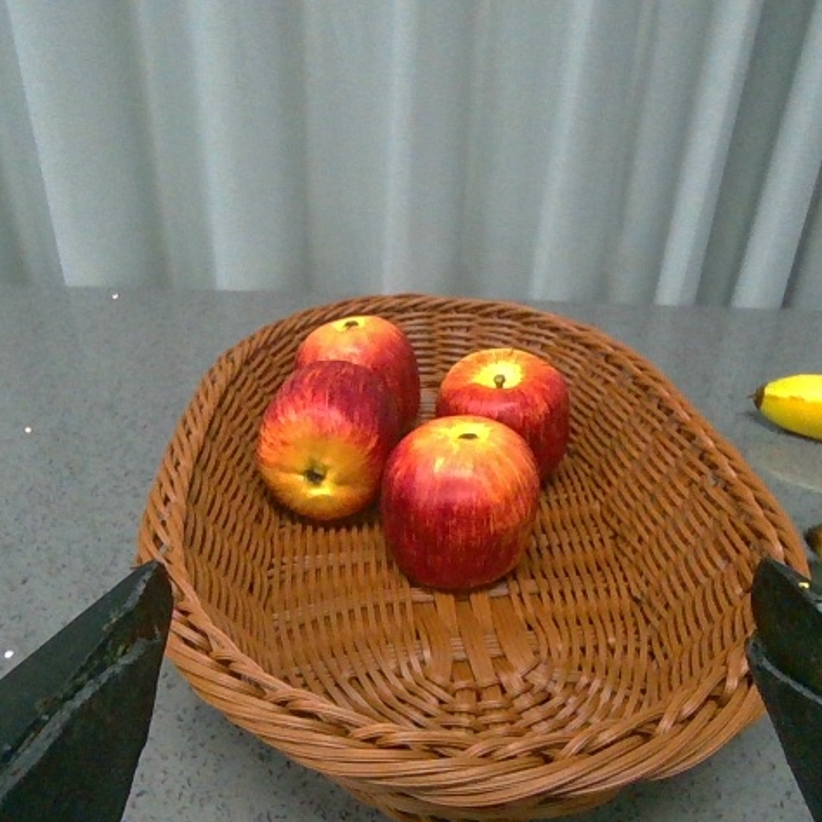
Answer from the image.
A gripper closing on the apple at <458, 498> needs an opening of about 2.5 inches.
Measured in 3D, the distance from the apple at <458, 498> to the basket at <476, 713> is 3.1 inches.
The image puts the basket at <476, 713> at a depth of 9.6 inches.
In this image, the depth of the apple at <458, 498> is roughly 10.6 inches.
